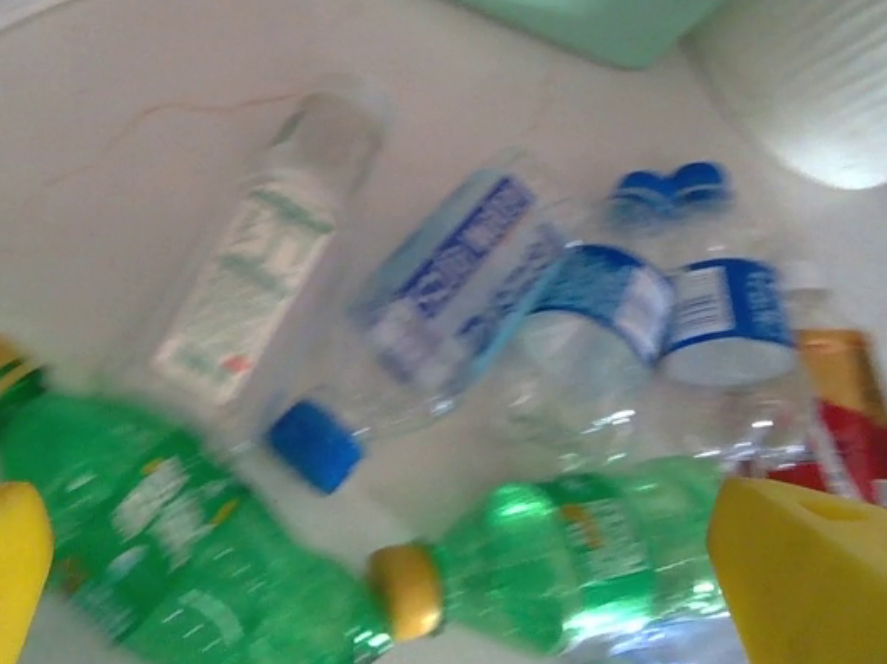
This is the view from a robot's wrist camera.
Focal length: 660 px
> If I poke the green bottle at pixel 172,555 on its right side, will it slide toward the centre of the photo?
no
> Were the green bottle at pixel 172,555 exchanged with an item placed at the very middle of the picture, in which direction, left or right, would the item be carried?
left
